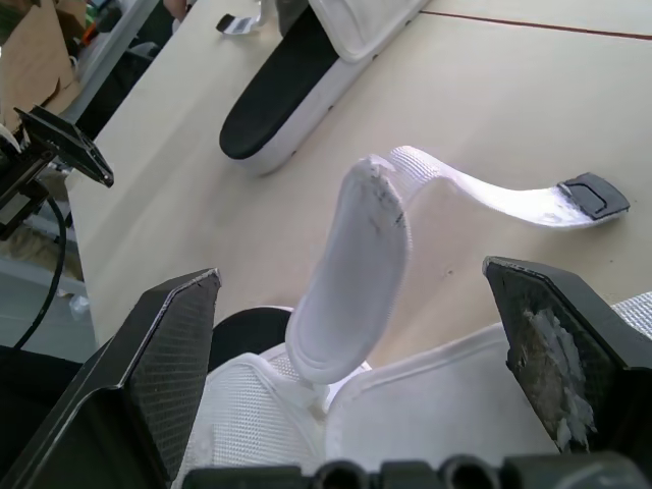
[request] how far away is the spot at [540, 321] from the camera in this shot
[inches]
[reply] 3.1 inches or so.
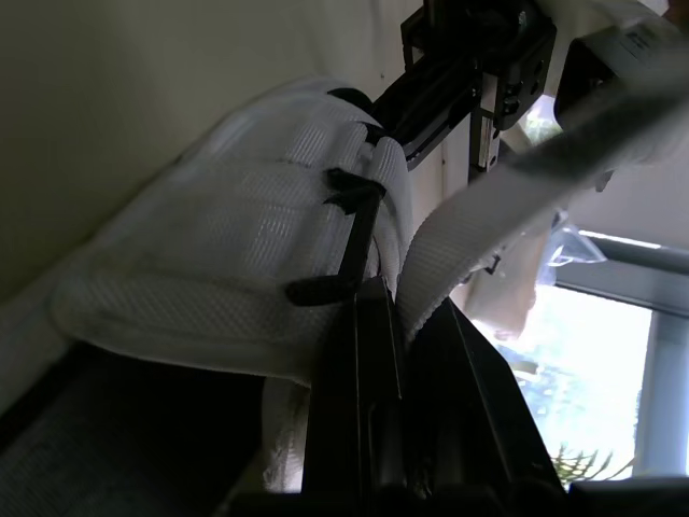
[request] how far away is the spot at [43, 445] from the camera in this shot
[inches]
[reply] 3.6 inches or so.
